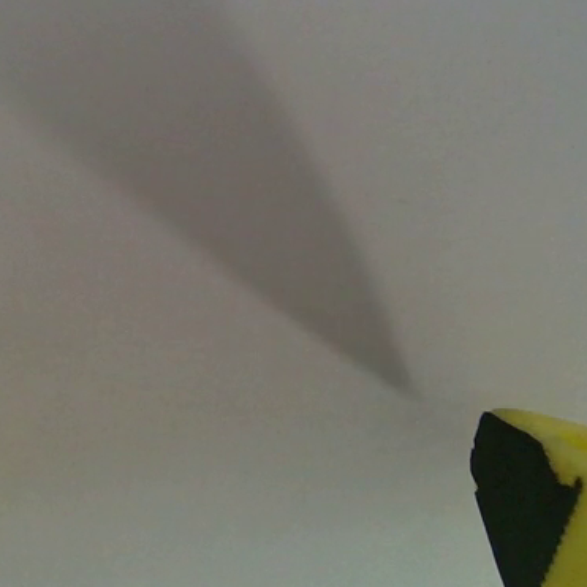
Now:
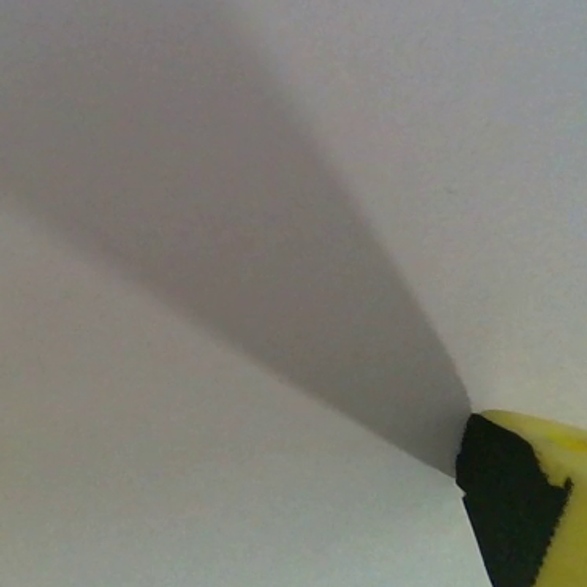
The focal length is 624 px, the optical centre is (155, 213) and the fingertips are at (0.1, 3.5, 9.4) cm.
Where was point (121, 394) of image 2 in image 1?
[105, 366]
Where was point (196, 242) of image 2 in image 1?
[179, 229]
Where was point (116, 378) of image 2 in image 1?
[102, 351]
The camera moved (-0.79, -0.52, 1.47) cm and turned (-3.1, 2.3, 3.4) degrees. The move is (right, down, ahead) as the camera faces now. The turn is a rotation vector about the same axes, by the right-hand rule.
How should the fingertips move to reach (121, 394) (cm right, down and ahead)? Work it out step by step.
Same point in image 1: (105, 366)
Lens distortion: small
Corrected for the turn = (105, 366) rotated by (3.1, -2.3, -3.4) degrees = (89, 335)
Parallax in y = 335 - 394 = -59 px
Pixels from centre = 335 - 213 = 122 px
Depth = (focal length * move down - pixels from centre * move ahead) / parallax = (624 * (-0.52) - 122 * 1.47) / (-59) = (-324.48 - 179.34) / (-59) = -503.82 / (-59) = 8.5 cm
Right of the camera = (x - centre x) * depth / focal length = (121 - 155) * 8.5 / 624 = -0.5 cm
Down from the camera = (y - centre y) * depth / focal length = (394 - 213) * 8.5 / 624 = 2.5 cm
Offset = (right, down, depth) - fingertips = (-0.5, 2.5, 8.5) - (0.1, 3.5, 9.4) = (-0.6, -1.0, -0.9) cm
Between the fingers? maybe
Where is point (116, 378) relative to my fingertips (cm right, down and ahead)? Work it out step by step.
Same point in image 1: (102, 351)
Lens distortion: small
Corrected for the turn = (102, 351) rotated by (3.1, -2.3, -3.4) degrees = (85, 320)
Parallax in y = 320 - 378 = -58 px
Pixels from centre = 320 - 213 = 107 px
Depth = (focal length * move down - pixels from centre * move ahead) / parallax = (624 * (-0.52) - 107 * 1.47) / (-58) = (-324.48 - 157.29) / (-58) = -481.77 / (-58) = 8.3 cm
Right of the camera = (x - centre x) * depth / focal length = (116 - 155) * 8.3 / 624 = -0.5 cm
Down from the camera = (y - centre y) * depth / focal length = (378 - 213) * 8.3 / 624 = 2.2 cm
Offset = (right, down, depth) - fingertips = (-0.5, 2.2, 8.3) - (0.1, 3.5, 9.4) = (-0.6, -1.3, -1.1) cm
Between the fingers? maybe
